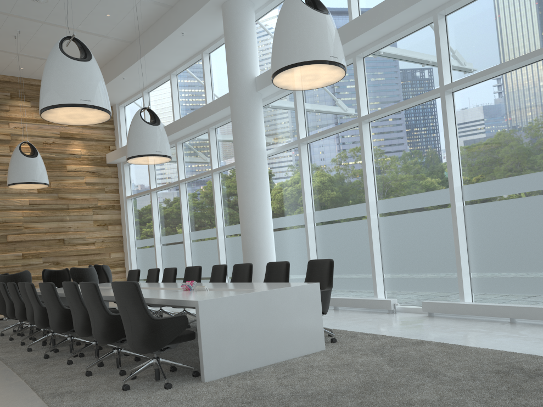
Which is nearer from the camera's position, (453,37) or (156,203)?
(453,37)

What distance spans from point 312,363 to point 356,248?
4128mm

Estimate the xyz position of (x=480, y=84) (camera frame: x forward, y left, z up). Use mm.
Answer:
(6602, -2773, 1574)

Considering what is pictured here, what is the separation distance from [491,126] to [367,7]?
3142 mm

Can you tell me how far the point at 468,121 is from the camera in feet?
22.1

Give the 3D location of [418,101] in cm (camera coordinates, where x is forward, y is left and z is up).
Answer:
(728, -215, 149)

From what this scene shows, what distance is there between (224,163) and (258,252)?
314 centimetres

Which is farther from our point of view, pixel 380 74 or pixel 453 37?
pixel 380 74

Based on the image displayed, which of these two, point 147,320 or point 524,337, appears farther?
point 524,337

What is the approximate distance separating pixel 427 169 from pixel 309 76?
2.63 meters

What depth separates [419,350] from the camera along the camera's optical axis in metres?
4.75

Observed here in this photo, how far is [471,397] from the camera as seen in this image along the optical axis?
3.24m

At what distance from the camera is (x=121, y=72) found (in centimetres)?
1323

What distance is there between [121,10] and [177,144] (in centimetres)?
348

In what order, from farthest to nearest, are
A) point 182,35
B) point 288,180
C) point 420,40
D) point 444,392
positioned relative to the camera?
point 182,35 → point 288,180 → point 420,40 → point 444,392

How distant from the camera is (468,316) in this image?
6.53m

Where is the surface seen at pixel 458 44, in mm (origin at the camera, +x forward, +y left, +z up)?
(6884, -2572, 2189)

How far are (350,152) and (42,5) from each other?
732 cm

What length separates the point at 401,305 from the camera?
25.0 ft

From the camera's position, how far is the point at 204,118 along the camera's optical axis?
11.4m

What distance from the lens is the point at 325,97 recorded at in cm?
908

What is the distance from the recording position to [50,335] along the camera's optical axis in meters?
6.81

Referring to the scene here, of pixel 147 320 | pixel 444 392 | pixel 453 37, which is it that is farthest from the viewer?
pixel 453 37
